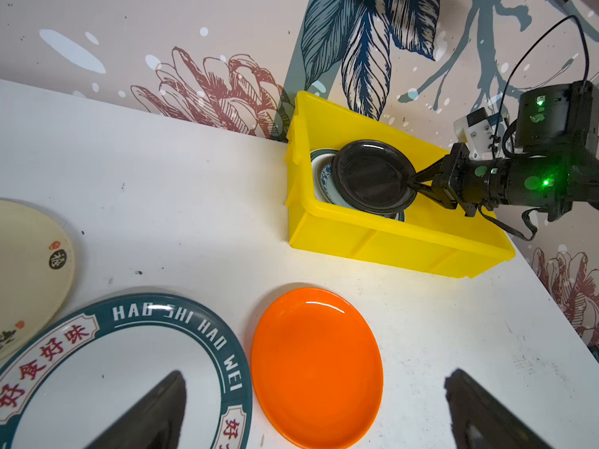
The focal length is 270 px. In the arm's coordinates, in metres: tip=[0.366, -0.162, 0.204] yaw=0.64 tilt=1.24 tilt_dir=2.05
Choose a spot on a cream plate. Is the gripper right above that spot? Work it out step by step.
Cream plate: at (5, 250)
Going straight down, the gripper lands at: (224, 442)
Gap right in the picture ≈ -0.215 m
Gap up in the picture ≈ 0.119 m
Picture right, in the arm's axes = (cos(yaw), sin(yaw)) = (cos(0.64), sin(0.64)) = (0.802, 0.597)
Picture up, in the arm's axes = (-sin(yaw), cos(yaw)) = (-0.597, 0.802)
Move = gap right × picture right + gap up × picture up = -0.215 × (0.802, 0.597) + 0.119 × (-0.597, 0.802) = (-0.243, -0.033) m
Target = tip + move = (0.366, -0.162) + (-0.243, -0.033) = (0.123, -0.195) m
Length of the move = √((-0.243)² + (-0.033)²) = 0.245 m
Lined up (within 0.02 m)? 0.245 ≥ 0.02, so no
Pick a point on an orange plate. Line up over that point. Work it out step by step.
Orange plate: at (315, 352)
Going straight down, the gripper lands at: (224, 442)
Gap right in the picture ≈ 0.083 m
Gap up in the picture ≈ 0.080 m
Picture right, in the arm's axes = (cos(yaw), sin(yaw)) = (cos(0.64), sin(0.64)) = (0.802, 0.597)
Picture up, in the arm's axes = (-sin(yaw), cos(yaw)) = (-0.597, 0.802)
Move = gap right × picture right + gap up × picture up = 0.083 × (0.802, 0.597) + 0.080 × (-0.597, 0.802) = (0.019, 0.114) m
Target = tip + move = (0.366, -0.162) + (0.019, 0.114) = (0.385, -0.048) m
Length of the move = √(0.019² + 0.114²) = 0.116 m
Lined up already (within 0.02 m)? 0.116 ≥ 0.02, so no
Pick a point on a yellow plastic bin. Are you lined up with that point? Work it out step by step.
Yellow plastic bin: at (446, 243)
Going straight down, the gripper lands at: (224, 442)
Gap right in the picture ≈ 0.243 m
Gap up in the picture ≈ 0.209 m
Picture right, in the arm's axes = (cos(yaw), sin(yaw)) = (cos(0.64), sin(0.64)) = (0.802, 0.597)
Picture up, in the arm's axes = (-sin(yaw), cos(yaw)) = (-0.597, 0.802)
Move = gap right × picture right + gap up × picture up = 0.243 × (0.802, 0.597) + 0.209 × (-0.597, 0.802) = (0.070, 0.313) m
Target = tip + move = (0.366, -0.162) + (0.070, 0.313) = (0.436, 0.151) m
Length of the move = √(0.070² + 0.313²) = 0.321 m
Lined up (within 0.02 m)? 0.321 ≥ 0.02, so no
